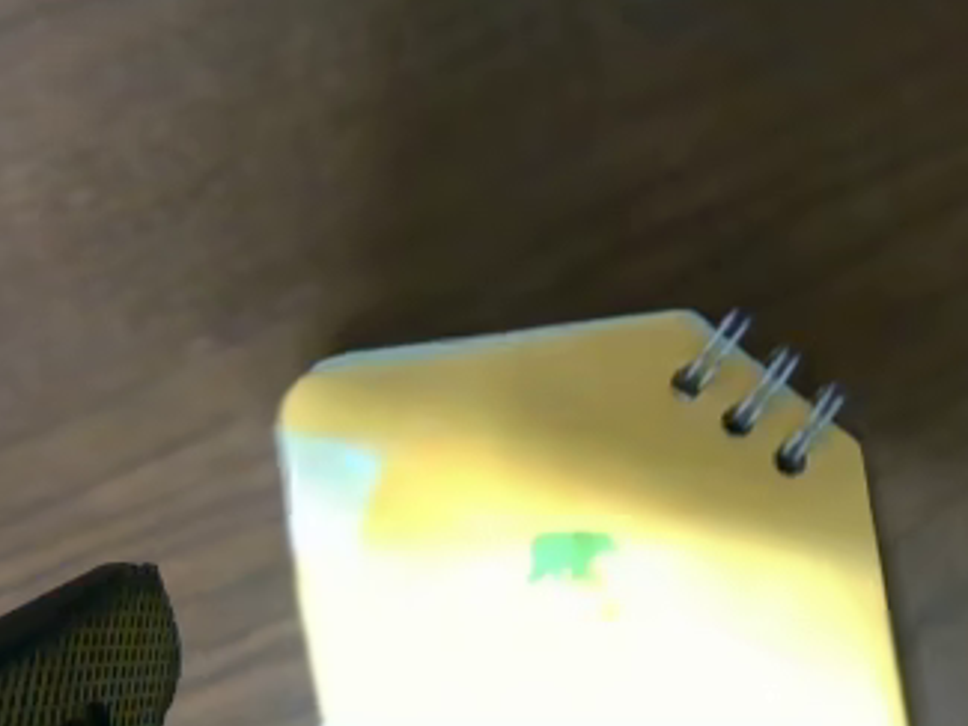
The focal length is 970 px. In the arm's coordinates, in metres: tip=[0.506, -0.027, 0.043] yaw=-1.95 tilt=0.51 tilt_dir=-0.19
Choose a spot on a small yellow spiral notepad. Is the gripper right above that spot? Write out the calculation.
Small yellow spiral notepad: at (594, 614)
Spot straight below the gripper: (650, 559)
Gap right in the image ~ -0.009 m
Gap up in the image ~ -0.008 m
Image right, in the arm's axes = (cos(yaw), sin(yaw)) = (cos(-1.95), sin(-1.95)) = (-0.370, -0.929)
Image up, in the arm's axes = (-sin(yaw), cos(yaw)) = (0.929, -0.370)
Move = gap right * image right + gap up * image up = -0.009 * (-0.370, -0.929) + (-0.008) * (0.929, -0.370) = (-0.004, 0.011) m
New position = tip + move = (0.506, -0.027) + (-0.004, 0.011) = (0.502, -0.016) m
Length of the move = sqrt((-0.004)**2 + 0.011**2) = 0.012 m
Lined up (within 0.02 m)? 0.012 < 0.02, so yes
